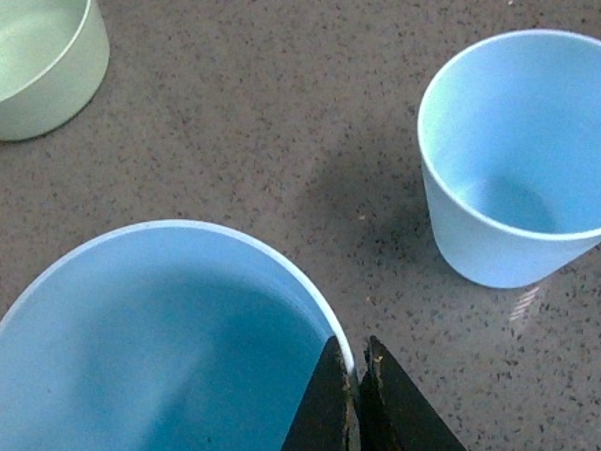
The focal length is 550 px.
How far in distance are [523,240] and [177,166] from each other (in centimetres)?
18.2

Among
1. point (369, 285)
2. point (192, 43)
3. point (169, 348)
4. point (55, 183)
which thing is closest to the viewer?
point (169, 348)

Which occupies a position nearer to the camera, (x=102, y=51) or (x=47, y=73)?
(x=47, y=73)

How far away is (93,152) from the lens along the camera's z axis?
0.294 metres

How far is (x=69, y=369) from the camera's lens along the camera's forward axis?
0.127 m

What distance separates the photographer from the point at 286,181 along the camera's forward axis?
26.7cm

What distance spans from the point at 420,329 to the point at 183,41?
0.688ft

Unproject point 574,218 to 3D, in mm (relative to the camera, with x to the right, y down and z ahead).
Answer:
(107, -3, 216)

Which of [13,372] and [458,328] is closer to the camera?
[13,372]

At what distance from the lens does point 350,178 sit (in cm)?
26.3

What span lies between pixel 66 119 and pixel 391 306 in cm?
20.3

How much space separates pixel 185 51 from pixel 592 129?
0.217 metres

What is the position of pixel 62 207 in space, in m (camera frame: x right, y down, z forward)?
(-0.124, -0.009, 0.283)

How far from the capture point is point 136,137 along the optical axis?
0.962 ft

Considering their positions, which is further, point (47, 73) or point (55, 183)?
point (55, 183)

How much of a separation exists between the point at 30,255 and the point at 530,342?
238 millimetres

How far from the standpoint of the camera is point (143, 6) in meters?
0.333

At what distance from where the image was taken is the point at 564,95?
0.626ft

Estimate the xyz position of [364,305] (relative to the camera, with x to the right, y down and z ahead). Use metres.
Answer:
(0.027, 0.034, 0.237)

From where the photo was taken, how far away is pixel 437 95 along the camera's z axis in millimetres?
181

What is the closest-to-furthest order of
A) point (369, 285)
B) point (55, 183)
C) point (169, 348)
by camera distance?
point (169, 348) < point (369, 285) < point (55, 183)

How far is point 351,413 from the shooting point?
0.078m

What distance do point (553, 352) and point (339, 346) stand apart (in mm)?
161
